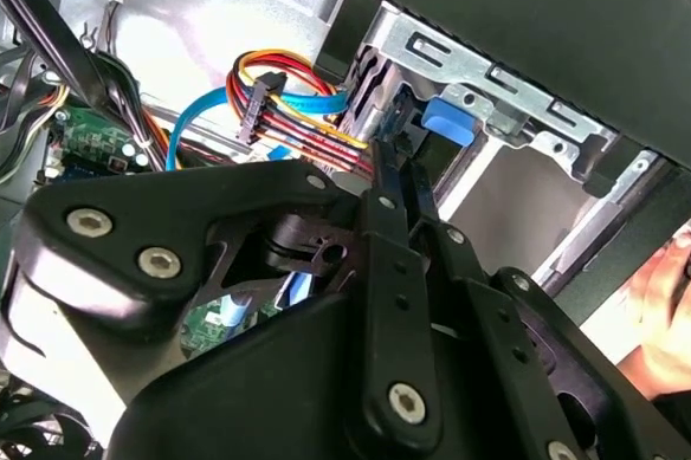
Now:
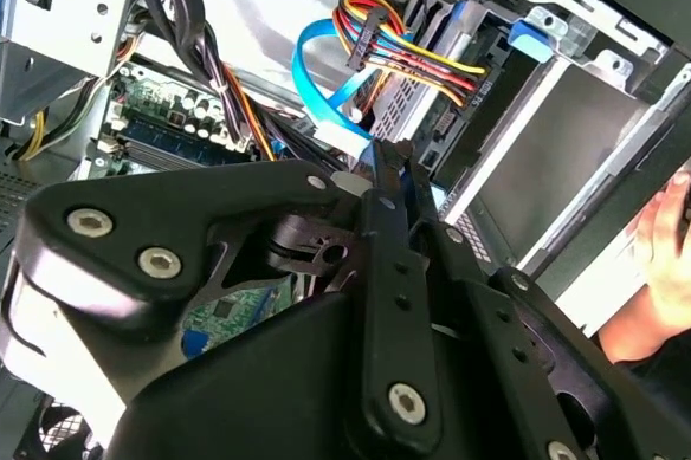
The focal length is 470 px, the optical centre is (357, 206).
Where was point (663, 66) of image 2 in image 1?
[612, 153]
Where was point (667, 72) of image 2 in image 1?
[619, 160]
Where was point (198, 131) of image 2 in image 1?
hidden
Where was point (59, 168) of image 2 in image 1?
[4, 210]
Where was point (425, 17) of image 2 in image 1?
[362, 72]
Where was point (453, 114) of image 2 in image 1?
hidden
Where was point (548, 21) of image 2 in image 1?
[468, 99]
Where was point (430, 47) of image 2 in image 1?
[359, 110]
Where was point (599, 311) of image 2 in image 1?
hidden
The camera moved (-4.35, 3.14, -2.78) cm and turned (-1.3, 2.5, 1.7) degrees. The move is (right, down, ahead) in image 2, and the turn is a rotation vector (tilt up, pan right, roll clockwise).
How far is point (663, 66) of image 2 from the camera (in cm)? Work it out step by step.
Match in image 1: (612, 153)
Lens distortion: small
With the camera's turn undone = (612, 153) rotated by (1.3, -2.5, -1.7) degrees = (585, 136)
Parallax in x = 585 - 663 = -78 px
Pixels from centre = 585 - 357 = 228 px
Depth = (focal length · move right - pixels from centre · move ahead) / parallax = (470 · (-4.35) - 228 · (-2.78)) / (-78) = (-2044.5 - (-633.84)) / (-78) = -1410.66 / (-78) = 18.1 cm
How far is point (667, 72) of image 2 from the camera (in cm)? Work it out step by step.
Match in image 1: (619, 160)
Lens distortion: small
With the camera's turn undone = (619, 160) rotated by (1.3, -2.5, -1.7) degrees = (592, 143)
Parallax in x = 592 - 667 = -75 px
Pixels from centre = 592 - 357 = 235 px
Depth = (focal length · move right - pixels from centre · move ahead) / parallax = (470 · (-4.35) - 235 · (-2.78)) / (-75) = (-2044.5 - (-653.3)) / (-75) = -1391.2 / (-75) = 18.5 cm
